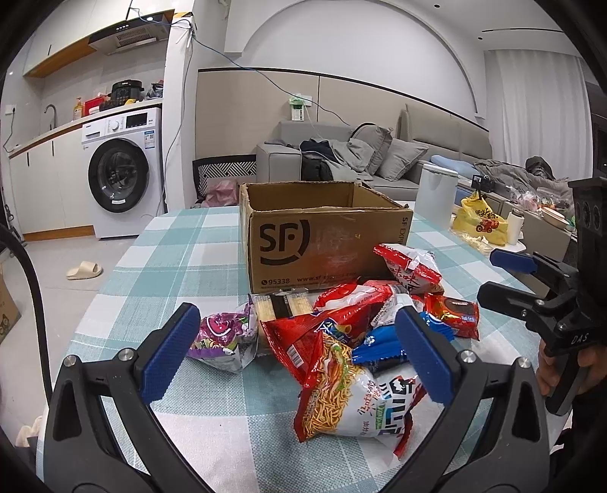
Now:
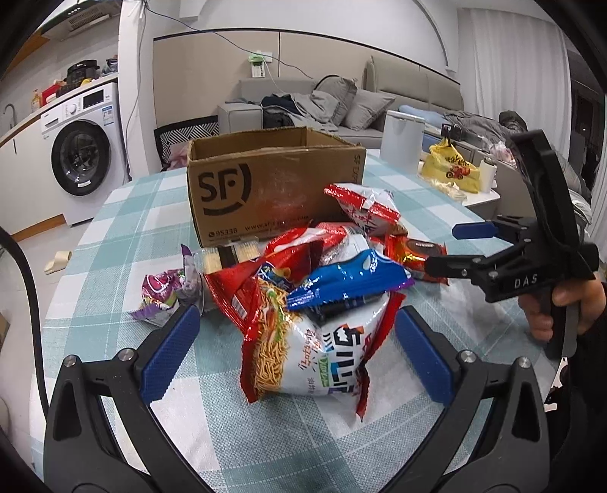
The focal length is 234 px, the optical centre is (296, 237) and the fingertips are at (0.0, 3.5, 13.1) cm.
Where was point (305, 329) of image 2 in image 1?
[367, 380]
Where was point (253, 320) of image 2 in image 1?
[313, 369]
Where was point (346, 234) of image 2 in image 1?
[393, 293]
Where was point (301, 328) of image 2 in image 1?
[363, 379]
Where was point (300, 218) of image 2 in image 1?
[349, 274]
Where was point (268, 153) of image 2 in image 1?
[328, 212]
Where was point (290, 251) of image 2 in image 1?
[352, 310]
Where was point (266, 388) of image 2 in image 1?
[320, 429]
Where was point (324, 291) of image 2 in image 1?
[385, 347]
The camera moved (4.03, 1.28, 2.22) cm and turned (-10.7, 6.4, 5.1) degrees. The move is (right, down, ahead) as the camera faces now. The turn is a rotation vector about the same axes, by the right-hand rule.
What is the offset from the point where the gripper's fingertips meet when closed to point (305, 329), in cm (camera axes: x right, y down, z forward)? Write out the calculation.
Same point in image 1: (367, 380)
Lens distortion: too large to triangulate
Depth by eye ~ 15.7 cm
Right of the camera ~ 0.6 cm
Down from the camera ~ 6.5 cm
Offset = (right, down, depth) - fingertips = (0.6, 6.5, 15.7) - (0.0, 3.5, 13.1) = (0.6, 3.0, 2.6) cm
Between the fingers? no
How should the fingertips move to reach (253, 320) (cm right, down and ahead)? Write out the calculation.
Same point in image 1: (313, 369)
Lens distortion: too large to triangulate
Depth by eye ~ 19.6 cm
Right of the camera ~ -3.8 cm
Down from the camera ~ 7.3 cm
Offset = (right, down, depth) - fingertips = (-3.8, 7.3, 19.6) - (0.0, 3.5, 13.1) = (-3.8, 3.8, 6.5) cm
Between the fingers? no
